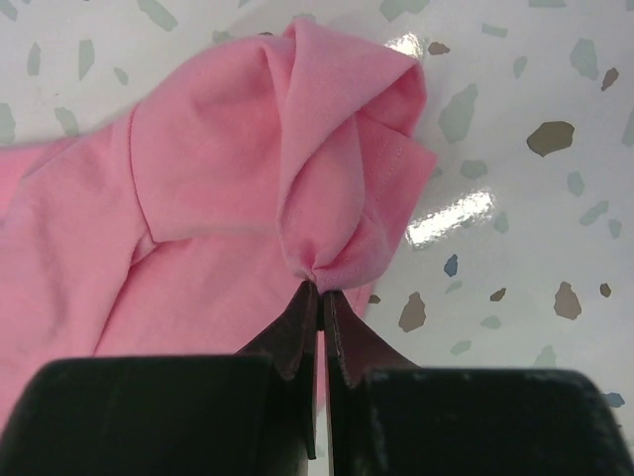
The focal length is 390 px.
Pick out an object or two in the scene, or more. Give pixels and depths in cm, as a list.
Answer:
- pink shirt [327,178]: 14.4 cm

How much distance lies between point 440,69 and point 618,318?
148 mm

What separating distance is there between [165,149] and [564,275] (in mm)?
190

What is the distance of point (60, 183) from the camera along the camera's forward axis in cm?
17.1

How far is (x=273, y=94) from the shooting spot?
155 millimetres

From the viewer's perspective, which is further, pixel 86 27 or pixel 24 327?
pixel 24 327

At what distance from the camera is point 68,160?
0.556ft

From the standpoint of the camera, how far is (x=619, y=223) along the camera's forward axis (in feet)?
0.575

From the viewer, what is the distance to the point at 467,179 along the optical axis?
6.96 inches

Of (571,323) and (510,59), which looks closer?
(510,59)

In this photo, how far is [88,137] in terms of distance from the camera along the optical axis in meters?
0.171

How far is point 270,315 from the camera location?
0.205m

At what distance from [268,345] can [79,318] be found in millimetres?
170

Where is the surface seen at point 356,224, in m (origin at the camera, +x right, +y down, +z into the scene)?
(0.012, -0.007, 0.149)

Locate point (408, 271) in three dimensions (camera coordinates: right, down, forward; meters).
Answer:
(0.041, 0.013, 0.192)

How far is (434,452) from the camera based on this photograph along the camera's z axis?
0.095 feet

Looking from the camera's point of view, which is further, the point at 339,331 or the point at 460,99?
the point at 460,99

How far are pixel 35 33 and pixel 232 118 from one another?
0.109 m
